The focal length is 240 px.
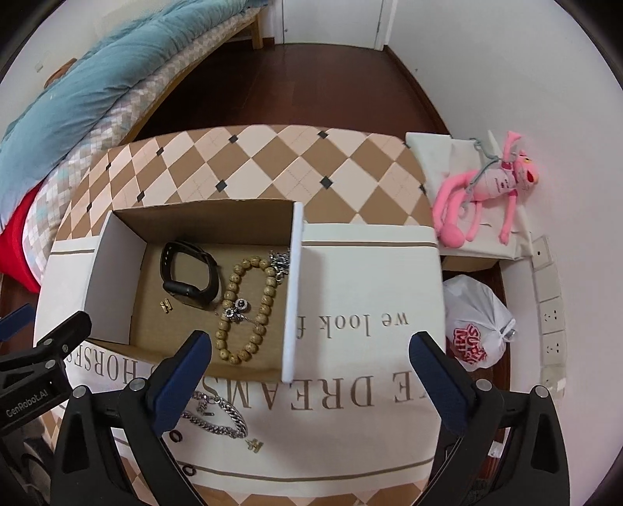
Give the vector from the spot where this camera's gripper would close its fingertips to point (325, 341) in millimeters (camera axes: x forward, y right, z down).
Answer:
(70, 13, 29)

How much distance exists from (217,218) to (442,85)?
4.246ft

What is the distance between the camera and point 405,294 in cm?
21.5

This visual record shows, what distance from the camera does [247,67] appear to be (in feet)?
3.932

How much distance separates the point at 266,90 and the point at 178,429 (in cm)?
144.6

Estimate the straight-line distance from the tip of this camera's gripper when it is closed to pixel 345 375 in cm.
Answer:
8.8

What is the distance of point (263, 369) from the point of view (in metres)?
0.186

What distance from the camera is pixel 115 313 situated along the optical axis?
0.169 m

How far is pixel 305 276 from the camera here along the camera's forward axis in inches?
8.64

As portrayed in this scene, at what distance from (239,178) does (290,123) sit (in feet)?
2.845

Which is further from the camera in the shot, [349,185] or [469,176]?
[469,176]

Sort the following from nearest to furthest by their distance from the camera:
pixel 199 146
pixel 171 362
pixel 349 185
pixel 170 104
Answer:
1. pixel 171 362
2. pixel 349 185
3. pixel 199 146
4. pixel 170 104

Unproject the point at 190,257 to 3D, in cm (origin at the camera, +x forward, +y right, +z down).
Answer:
(22.0, -11.9, -0.7)

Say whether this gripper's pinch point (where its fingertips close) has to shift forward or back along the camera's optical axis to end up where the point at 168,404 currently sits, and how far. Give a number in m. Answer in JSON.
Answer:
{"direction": "back", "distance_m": 0.068}

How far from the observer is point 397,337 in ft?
0.659

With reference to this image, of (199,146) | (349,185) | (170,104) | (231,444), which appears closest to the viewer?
(231,444)

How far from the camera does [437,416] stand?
173 millimetres

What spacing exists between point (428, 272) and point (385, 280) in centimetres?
5.0

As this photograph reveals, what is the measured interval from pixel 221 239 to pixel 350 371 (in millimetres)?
167

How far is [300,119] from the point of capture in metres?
0.957

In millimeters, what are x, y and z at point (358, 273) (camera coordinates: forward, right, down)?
(222, 46, 8)

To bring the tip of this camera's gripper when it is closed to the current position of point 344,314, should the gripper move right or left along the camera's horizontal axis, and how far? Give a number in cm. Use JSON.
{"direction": "right", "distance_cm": 3.0}

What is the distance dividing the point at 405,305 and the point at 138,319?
267 mm

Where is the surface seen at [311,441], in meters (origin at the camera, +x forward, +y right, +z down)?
(0.166, 0.002, 0.153)

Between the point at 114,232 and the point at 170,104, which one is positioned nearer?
the point at 114,232

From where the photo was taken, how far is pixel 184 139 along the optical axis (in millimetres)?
287
